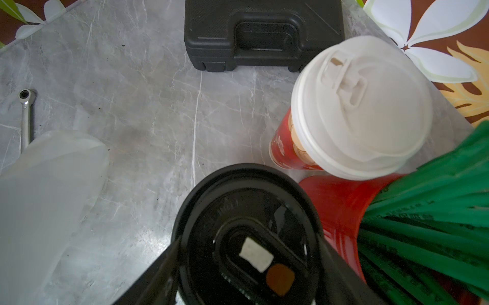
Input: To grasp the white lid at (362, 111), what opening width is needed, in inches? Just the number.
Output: 3.4
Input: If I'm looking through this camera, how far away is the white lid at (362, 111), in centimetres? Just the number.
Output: 10.6
